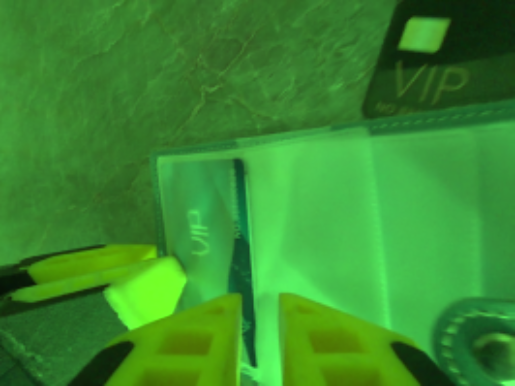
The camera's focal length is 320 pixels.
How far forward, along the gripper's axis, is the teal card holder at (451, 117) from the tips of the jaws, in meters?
0.016 m
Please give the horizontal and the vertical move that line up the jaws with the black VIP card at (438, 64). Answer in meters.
Right 0.050 m, then up 0.066 m
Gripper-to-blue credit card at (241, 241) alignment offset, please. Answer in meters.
Left 0.008 m, then up 0.001 m
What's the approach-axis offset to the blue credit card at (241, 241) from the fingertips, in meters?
0.033 m
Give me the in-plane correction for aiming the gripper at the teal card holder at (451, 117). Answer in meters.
Right 0.051 m, then up 0.053 m
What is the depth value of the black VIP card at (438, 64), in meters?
0.088 m
